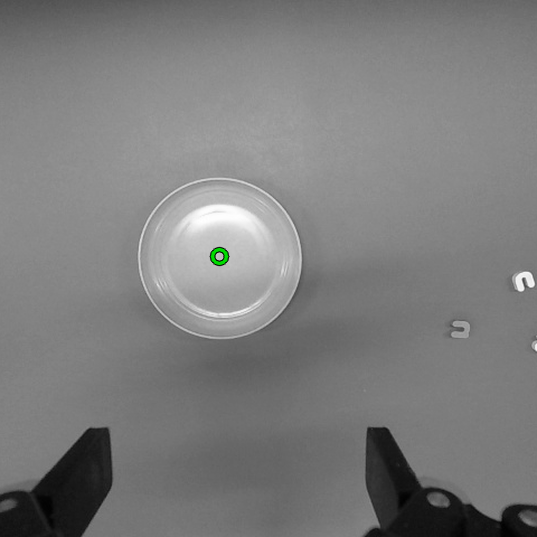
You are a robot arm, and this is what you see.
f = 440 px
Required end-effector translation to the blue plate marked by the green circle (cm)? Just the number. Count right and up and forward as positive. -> -5.0, 5.0, 38.6
